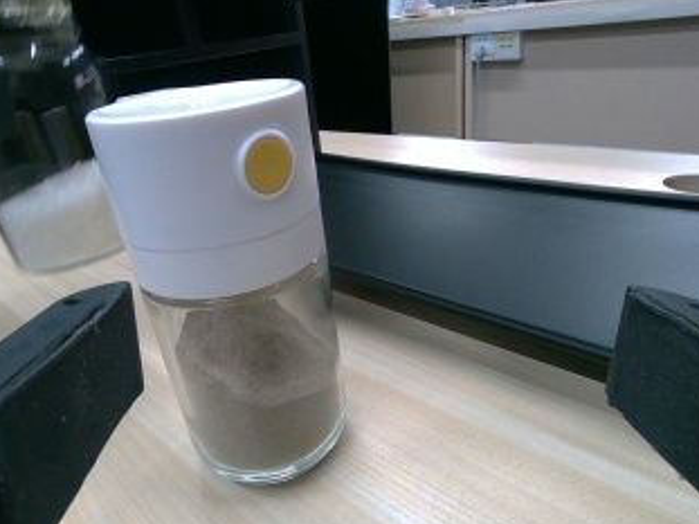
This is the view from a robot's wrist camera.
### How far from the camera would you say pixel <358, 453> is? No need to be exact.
8 in

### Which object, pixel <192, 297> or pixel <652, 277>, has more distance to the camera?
pixel <652, 277>

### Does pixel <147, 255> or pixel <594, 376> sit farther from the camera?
pixel <594, 376>

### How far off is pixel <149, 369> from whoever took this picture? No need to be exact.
10 in

